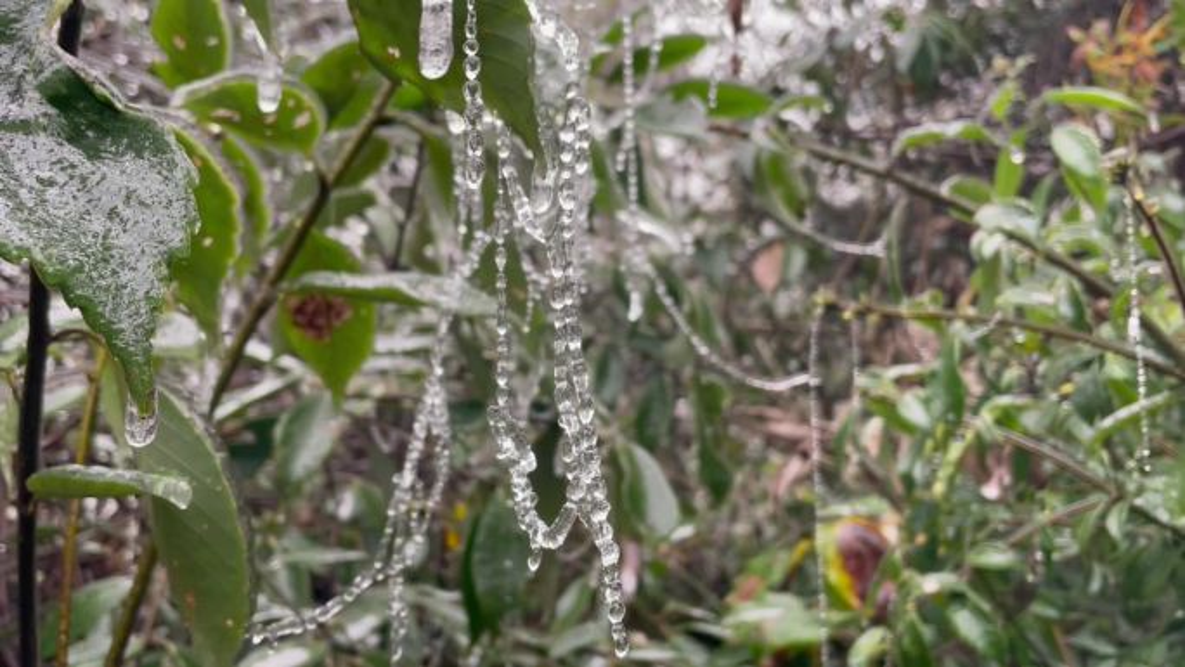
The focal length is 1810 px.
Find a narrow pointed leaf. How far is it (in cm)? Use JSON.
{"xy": [108, 484], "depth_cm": 49.4}
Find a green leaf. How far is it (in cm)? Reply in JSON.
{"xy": [397, 290], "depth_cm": 60.1}
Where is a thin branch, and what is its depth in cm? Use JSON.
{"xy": [298, 241], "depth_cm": 64.2}
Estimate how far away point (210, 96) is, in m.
0.607
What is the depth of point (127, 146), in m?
0.444
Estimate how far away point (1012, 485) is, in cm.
82.7
